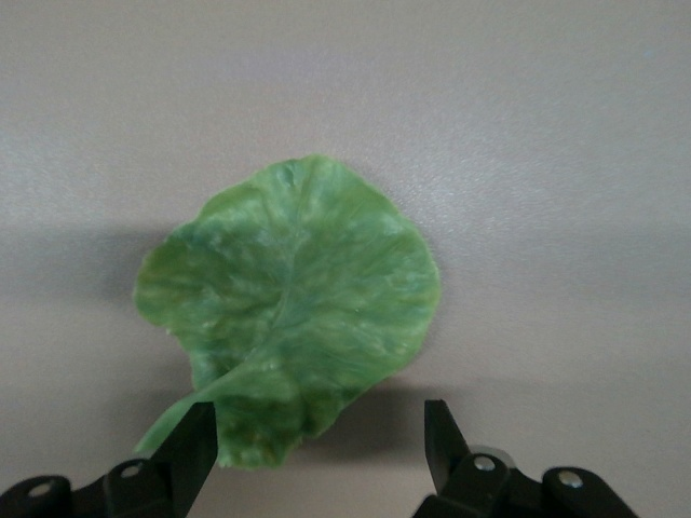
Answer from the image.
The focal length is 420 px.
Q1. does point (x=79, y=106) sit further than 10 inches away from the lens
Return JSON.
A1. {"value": false}

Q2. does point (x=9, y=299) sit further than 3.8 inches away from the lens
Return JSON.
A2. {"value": true}

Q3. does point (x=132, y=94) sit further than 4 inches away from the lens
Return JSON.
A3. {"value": true}

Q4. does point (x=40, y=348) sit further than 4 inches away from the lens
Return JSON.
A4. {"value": true}

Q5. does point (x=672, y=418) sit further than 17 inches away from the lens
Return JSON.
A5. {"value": false}

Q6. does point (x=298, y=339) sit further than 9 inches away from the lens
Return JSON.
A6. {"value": false}

